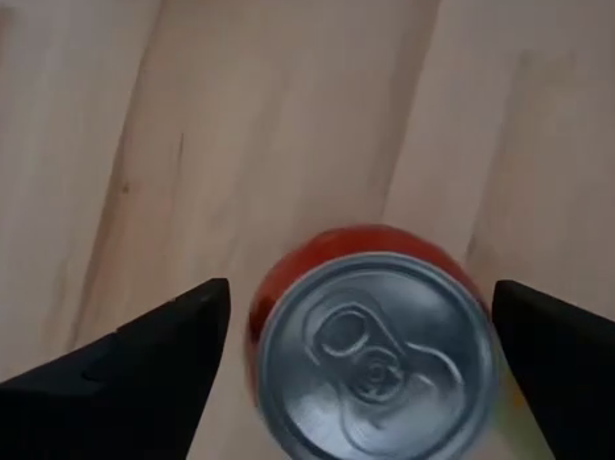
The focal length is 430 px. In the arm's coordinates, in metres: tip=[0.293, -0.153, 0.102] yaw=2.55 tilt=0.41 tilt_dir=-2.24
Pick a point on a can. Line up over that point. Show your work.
Can: at (374, 365)
Where the gripper would land: (365, 301)
Offset right in the image ≈ 0.000 m
Offset up in the image ≈ -0.013 m
Image right, in the arm's axes = (cos(yaw), sin(yaw)) = (cos(2.55), sin(2.55)) = (-0.830, 0.558)
Image up, in the arm's axes = (-sin(yaw), cos(yaw)) = (-0.558, -0.830)
Move = offset right × image right + offset up × image up = 0.000 × (-0.830, 0.558) + (-0.013) × (-0.558, -0.830) = (0.007, 0.011) m
New position = tip + move = (0.293, -0.153) + (0.007, 0.011) = (0.300, -0.142) m
Length of the move = √(0.007² + 0.011²) = 0.013 m
Lined up already (within 0.02 m)? 0.013 < 0.02, so yes
